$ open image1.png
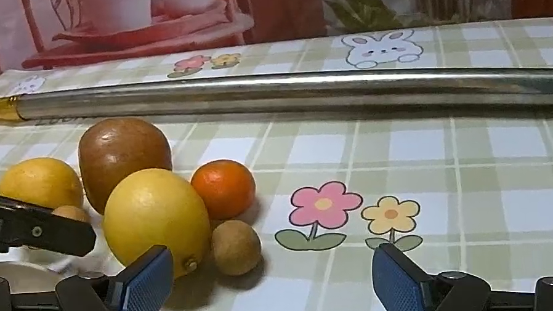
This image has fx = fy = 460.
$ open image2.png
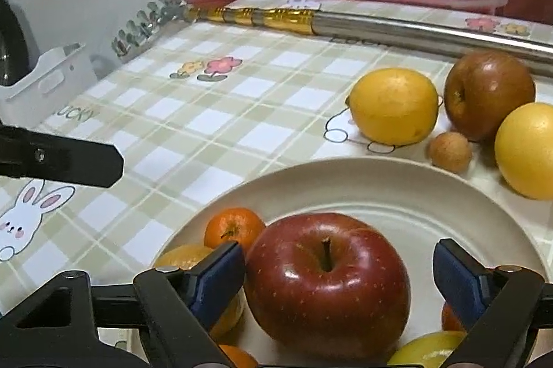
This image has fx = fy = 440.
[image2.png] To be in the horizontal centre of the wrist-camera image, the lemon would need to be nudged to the left.
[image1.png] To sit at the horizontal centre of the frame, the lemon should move right.
